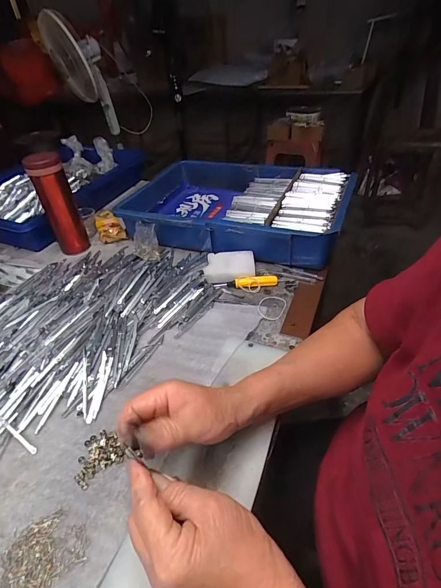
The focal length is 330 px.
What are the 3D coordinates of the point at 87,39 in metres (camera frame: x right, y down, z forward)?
(-0.583, -1.114, 1.436)

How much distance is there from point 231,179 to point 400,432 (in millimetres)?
647

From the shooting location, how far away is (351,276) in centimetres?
132.4

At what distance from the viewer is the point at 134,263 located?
0.604m

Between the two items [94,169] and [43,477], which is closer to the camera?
[43,477]

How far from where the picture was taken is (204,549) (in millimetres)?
196

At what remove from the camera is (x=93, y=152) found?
35.86 inches

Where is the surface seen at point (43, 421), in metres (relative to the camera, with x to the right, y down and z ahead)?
(-0.204, 0.147, 0.377)

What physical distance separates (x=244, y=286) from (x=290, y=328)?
0.113 meters

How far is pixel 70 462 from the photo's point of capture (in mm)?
342

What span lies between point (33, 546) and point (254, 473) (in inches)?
8.03

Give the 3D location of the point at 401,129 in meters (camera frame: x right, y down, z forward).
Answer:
(0.958, -0.873, 1.734)

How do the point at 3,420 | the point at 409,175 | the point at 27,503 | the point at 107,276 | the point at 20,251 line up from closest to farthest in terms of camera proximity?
the point at 27,503 → the point at 3,420 → the point at 107,276 → the point at 20,251 → the point at 409,175

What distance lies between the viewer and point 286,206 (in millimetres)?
588

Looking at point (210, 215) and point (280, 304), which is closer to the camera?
point (280, 304)

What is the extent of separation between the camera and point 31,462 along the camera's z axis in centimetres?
34.7

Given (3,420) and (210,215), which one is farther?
(210,215)

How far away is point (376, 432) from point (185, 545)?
16.3 cm

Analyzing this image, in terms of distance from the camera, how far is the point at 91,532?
293 mm

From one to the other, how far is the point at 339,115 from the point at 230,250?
1403mm

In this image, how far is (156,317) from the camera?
483mm

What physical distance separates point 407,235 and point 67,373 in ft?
5.356

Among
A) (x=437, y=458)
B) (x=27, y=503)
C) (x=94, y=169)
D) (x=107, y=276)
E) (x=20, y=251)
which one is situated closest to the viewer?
(x=437, y=458)
